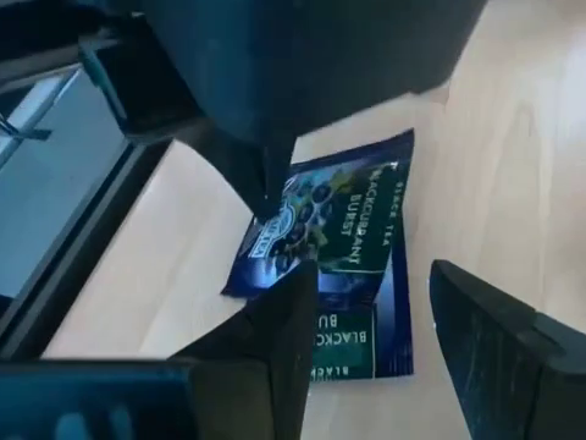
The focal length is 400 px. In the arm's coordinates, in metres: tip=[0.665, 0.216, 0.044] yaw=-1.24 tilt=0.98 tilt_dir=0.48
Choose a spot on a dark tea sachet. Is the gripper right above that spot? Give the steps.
Dark tea sachet: at (336, 226)
Going straight down, the gripper lands at: (381, 317)
Offset right in the image ≈ -0.015 m
Offset up in the image ≈ 0.038 m
Image right, in the arm's axes = (cos(yaw), sin(yaw)) = (cos(-1.24), sin(-1.24)) = (0.325, -0.946)
Image up, in the arm's axes = (-sin(yaw), cos(yaw)) = (0.946, 0.325)
Move = offset right × image right + offset up × image up = -0.015 × (0.325, -0.946) + 0.038 × (0.946, 0.325) = (0.031, 0.027) m
Target = tip + move = (0.665, 0.216) + (0.031, 0.027) = (0.696, 0.243) m
Length of the move = √(0.031² + 0.027²) = 0.041 m
Lined up (within 0.02 m)? 0.041 ≥ 0.02, so no
